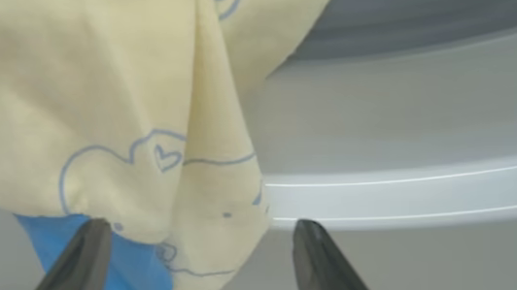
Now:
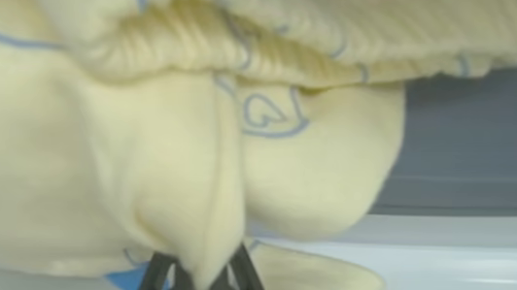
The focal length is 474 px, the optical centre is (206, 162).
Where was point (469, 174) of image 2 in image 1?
out of view
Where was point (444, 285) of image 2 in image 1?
[453, 217]
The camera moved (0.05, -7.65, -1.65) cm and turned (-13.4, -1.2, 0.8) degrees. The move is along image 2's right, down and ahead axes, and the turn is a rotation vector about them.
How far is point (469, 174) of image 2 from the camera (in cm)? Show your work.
Same point in image 1: out of view, so can't triangulate
Depth ≈ 12.1 cm
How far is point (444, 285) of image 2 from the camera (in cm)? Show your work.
Same point in image 1: (453, 217)
Lens distortion: small
Corrected for the turn = (453, 217) rotated by (13.4, 1.2, -0.8) degrees = (466, 102)
Parallax in y = 102 - 285 = -183 px
Pixels from centre = 102 - 162 = -60 px
Depth = (focal length · move down - pixels from centre · move ahead) / parallax = (474 · (-7.65) - (-60) · (-1.65)) / (-183) = (-3626.1 - 99) / (-183) = -3725.1 / (-183) = 20.4 cm
